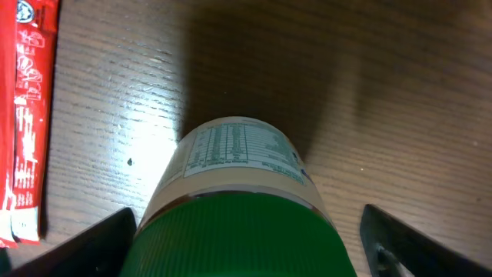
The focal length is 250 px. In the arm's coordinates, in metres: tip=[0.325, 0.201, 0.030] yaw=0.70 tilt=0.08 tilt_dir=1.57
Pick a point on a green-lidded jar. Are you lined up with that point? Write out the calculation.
Green-lidded jar: pixel (236, 222)
Going straight down, the gripper lands at: (239, 174)
Gap right in the image ~ -0.003 m
Gap up in the image ~ 0.029 m (as if seen from straight overhead; perspective puts the point's pixel below the landing spot)
Image right, in the arm's axes = (cos(yaw), sin(yaw)) = (cos(0.70), sin(0.70)) = (0.765, 0.644)
Image up, in the arm's axes = (-sin(yaw), cos(yaw)) = (-0.644, 0.765)
Move = gap right * image right + gap up * image up = -0.003 * (0.765, 0.644) + 0.029 * (-0.644, 0.765) = (-0.021, 0.020) m
New position = tip + move = (0.325, 0.201) + (-0.021, 0.020) = (0.304, 0.221) m
Length of the move = sqrt((-0.021)**2 + 0.020**2) = 0.029 m
Lined up (within 0.02 m)? 0.029 >= 0.02, so no
